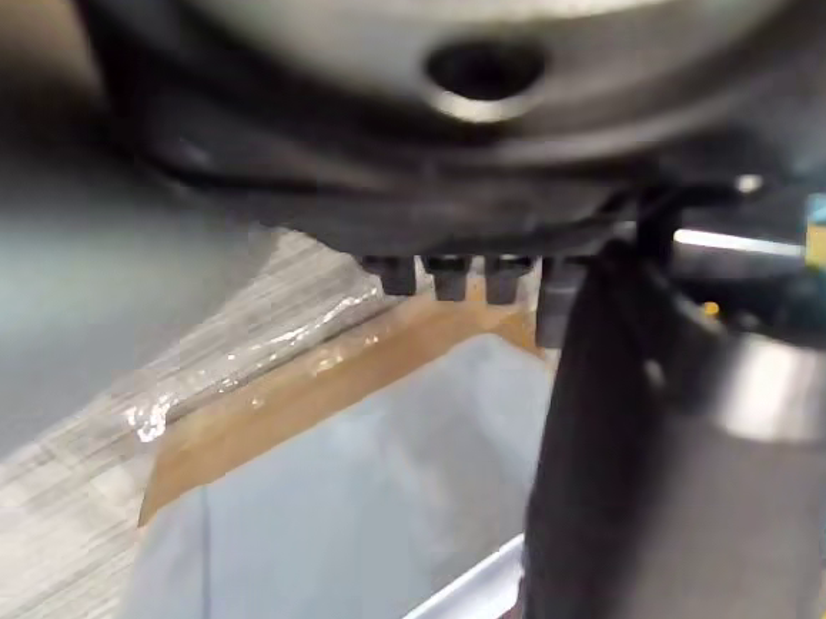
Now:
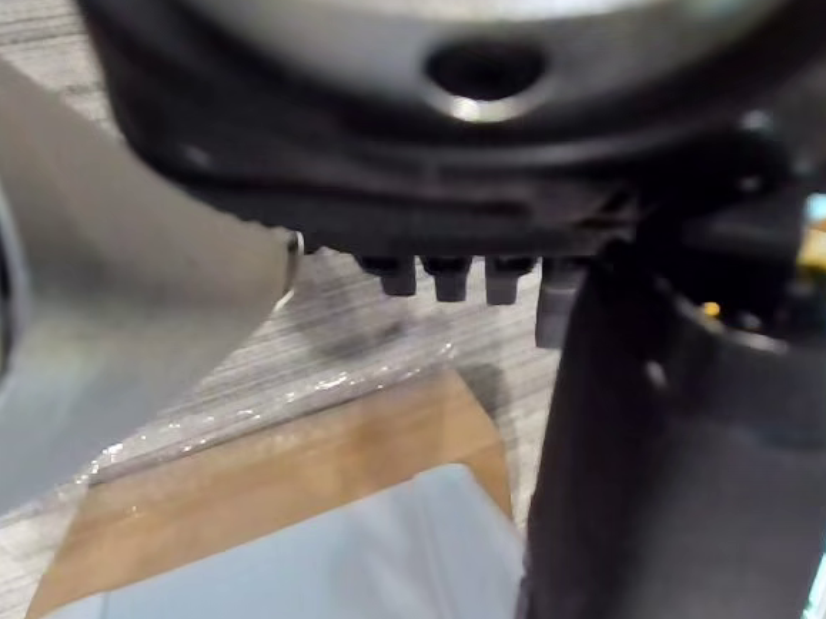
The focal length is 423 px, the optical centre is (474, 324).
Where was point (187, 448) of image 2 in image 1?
[244, 376]
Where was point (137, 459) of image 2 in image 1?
[204, 393]
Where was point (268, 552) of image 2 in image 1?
[337, 427]
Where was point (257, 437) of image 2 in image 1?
[306, 353]
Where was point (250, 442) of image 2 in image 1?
[301, 359]
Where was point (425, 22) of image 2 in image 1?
moved
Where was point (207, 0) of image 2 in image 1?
on the gripper
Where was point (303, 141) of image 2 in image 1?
on the gripper
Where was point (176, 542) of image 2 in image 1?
[253, 440]
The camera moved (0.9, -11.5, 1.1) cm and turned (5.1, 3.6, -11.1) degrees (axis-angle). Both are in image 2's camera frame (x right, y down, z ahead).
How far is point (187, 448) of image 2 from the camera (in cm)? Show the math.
Same point in image 1: (244, 376)
Lens distortion: small
Without the rotation = (244, 376) rotated by (-5.1, -3.6, 11.1) degrees = (196, 367)
Parallax in y = 367 - 448 = -81 px
Pixels from centre = 367 - 324 = 43 px
Depth = (focal length * move down - pixels from centre * move ahead) / parallax = (423 * (-11.5) - 43 * 1.1) / (-81) = (-4864.5 - 47.3) / (-81) = -4911.8 / (-81) = 60.6 cm
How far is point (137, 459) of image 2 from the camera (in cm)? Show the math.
Same point in image 1: (204, 393)
Lens distortion: small
Without the rotation = (204, 393) rotated by (-5.1, -3.6, 11.1) degrees = (148, 377)
Parallax in y = 377 - 459 = -82 px
Pixels from centre = 377 - 324 = 53 px
Depth = (focal length * move down - pixels from centre * move ahead) / parallax = (423 * (-11.5) - 53 * 1.1) / (-82) = (-4864.5 - 58.3) / (-82) = -4922.8 / (-82) = 60.0 cm
